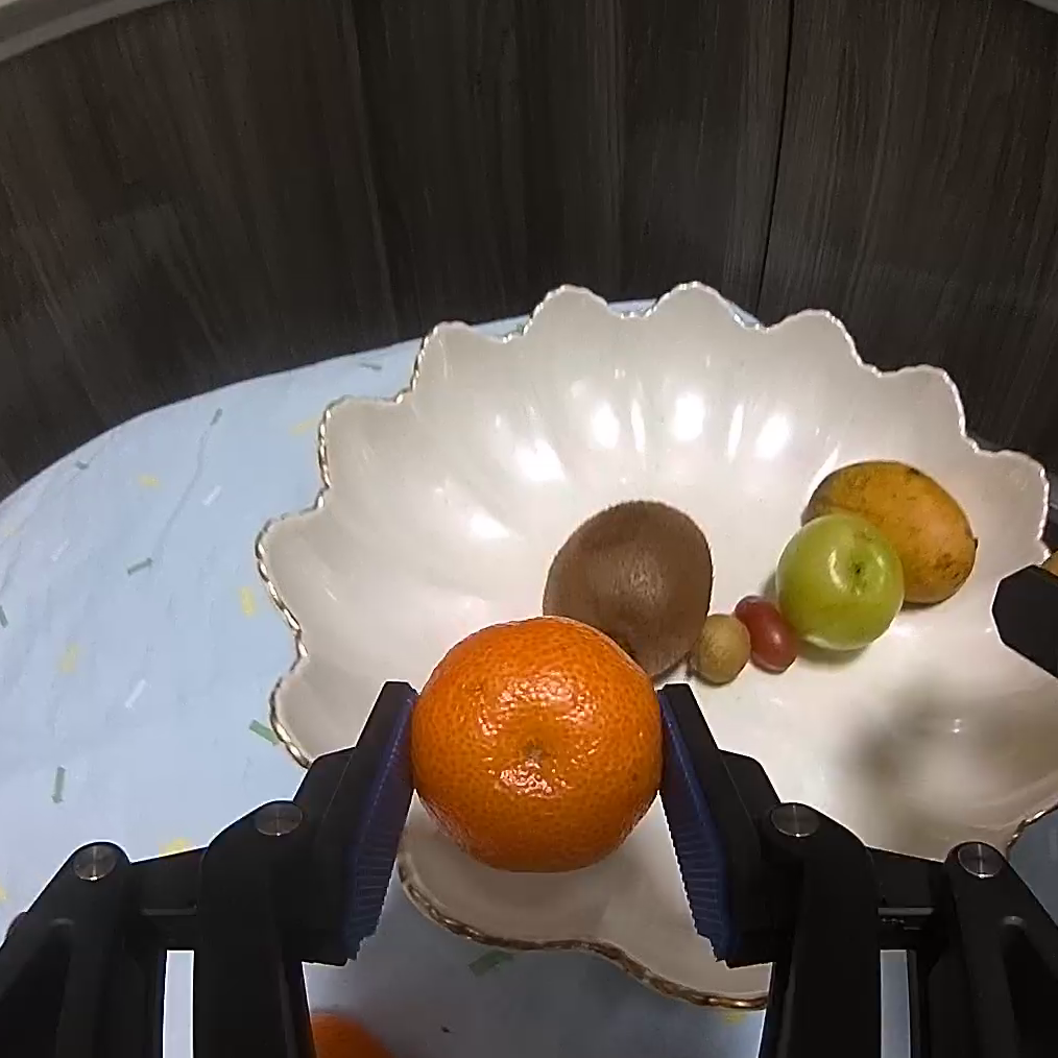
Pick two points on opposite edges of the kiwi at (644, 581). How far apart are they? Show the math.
True size ≈ 5.1 cm
Edge pixels: (570, 537), (705, 617)
Apparent size = √((705 − 570)² + (617 − 537)²) = 157 px
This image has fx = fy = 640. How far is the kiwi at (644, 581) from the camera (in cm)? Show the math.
Distance from the camera = focal length × true size ÷ apparent size = 640 × 5.1 ÷ 157 = 20.8 cm
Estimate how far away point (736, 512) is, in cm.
27.5
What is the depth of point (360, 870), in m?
0.074
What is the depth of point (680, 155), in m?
0.384
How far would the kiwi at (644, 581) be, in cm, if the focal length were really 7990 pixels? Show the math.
Distance from the camera = focal length × true size ÷ apparent size = 7990 × 5.1 ÷ 157 = 259.5 cm
